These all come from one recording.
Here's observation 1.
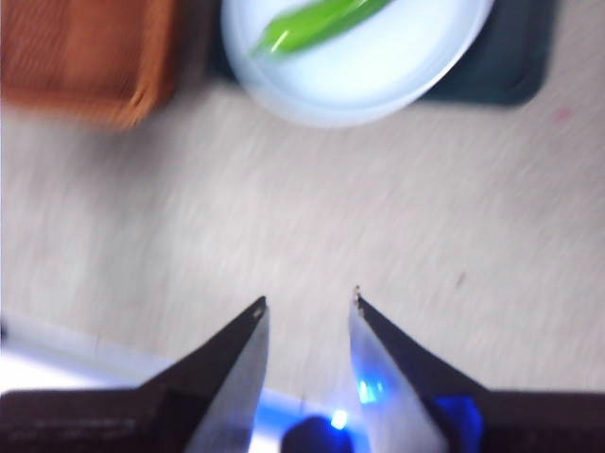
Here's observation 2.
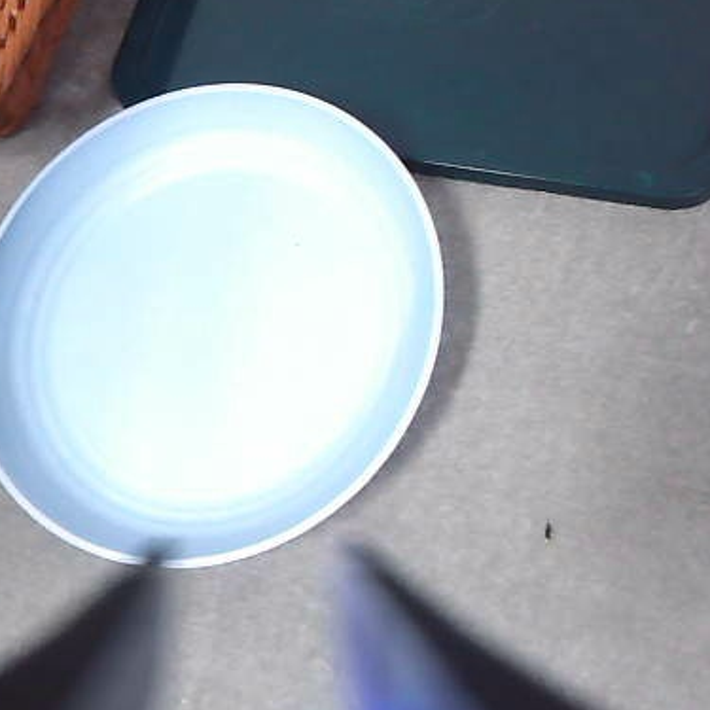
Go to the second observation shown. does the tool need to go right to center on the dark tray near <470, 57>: Yep
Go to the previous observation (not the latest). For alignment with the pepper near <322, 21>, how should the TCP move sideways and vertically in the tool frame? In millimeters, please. Right 9 mm and up 98 mm
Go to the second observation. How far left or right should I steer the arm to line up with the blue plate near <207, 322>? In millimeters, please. Left 22 mm
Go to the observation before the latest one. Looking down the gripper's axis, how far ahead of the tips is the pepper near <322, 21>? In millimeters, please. Approx. 242 mm
